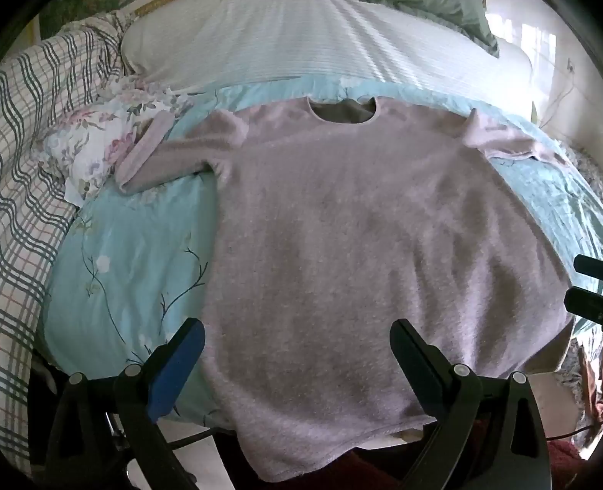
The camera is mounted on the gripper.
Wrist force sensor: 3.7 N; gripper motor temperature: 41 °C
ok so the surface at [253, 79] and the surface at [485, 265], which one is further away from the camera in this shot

surface at [253, 79]

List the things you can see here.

Garment, floral sheet, floral cloth, plaid fabric, white bolster, green pillow, gripper fingers

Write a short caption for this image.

A pinkish garment lies spread out on a bed in front of robotic grippers.

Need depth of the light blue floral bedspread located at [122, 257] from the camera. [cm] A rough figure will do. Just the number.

26

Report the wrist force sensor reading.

3.7 N

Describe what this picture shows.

A mauve-pink long-sleeved garment is spread out on a bed with a light blue floral sheet, with dark gripper fingers visible at the edges of the view.

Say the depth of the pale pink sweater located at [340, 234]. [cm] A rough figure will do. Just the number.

24

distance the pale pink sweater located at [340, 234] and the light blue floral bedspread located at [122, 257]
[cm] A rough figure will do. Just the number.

29

